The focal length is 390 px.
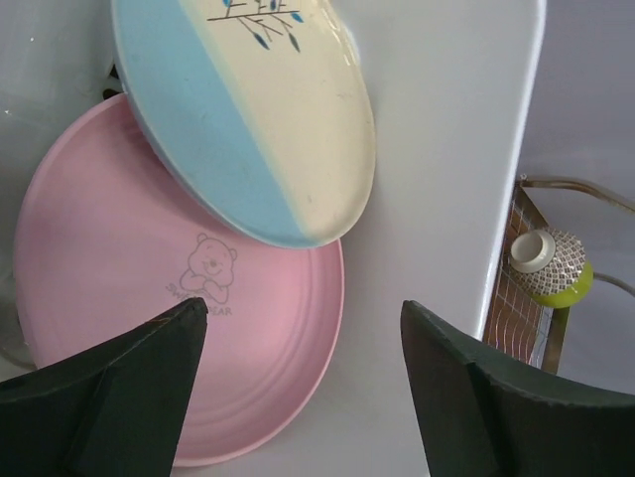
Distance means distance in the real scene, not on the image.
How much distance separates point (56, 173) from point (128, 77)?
5.1cm

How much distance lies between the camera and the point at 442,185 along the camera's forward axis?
0.918ft

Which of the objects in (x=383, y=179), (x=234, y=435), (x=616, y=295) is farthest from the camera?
(x=616, y=295)

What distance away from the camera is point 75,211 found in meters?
0.167

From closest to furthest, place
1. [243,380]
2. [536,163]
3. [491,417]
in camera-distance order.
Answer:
[491,417]
[243,380]
[536,163]

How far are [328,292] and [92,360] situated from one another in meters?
0.210

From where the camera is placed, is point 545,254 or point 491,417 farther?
point 545,254

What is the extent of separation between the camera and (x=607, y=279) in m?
0.776

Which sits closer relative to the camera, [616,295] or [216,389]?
[216,389]

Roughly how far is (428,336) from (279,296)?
166 millimetres

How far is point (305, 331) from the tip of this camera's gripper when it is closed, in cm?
13.4

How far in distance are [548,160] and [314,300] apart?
0.442m

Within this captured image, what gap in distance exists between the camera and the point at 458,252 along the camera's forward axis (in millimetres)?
265

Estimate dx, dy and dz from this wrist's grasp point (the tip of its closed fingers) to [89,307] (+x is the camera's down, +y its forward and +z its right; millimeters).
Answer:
(5, 24, -97)

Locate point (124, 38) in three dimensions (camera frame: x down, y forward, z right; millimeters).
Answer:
(-88, 166, -87)

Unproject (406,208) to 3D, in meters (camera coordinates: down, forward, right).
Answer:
(-0.026, 0.296, 0.063)

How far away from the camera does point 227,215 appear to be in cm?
19.6

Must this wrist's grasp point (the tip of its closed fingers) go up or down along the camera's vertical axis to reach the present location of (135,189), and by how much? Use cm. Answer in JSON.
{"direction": "up", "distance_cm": 5.0}

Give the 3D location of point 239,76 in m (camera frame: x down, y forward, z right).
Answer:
(-0.090, 0.210, -0.046)

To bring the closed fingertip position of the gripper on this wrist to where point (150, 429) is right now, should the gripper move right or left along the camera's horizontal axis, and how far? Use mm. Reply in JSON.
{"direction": "left", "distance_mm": 36}

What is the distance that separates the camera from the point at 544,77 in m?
0.400

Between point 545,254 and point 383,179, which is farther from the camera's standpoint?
point 545,254

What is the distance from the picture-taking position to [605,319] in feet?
2.900

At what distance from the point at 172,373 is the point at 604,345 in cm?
103.7

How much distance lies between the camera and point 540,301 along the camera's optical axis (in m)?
0.647

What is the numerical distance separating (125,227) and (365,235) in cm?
18.3

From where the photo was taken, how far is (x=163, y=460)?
0.107 meters
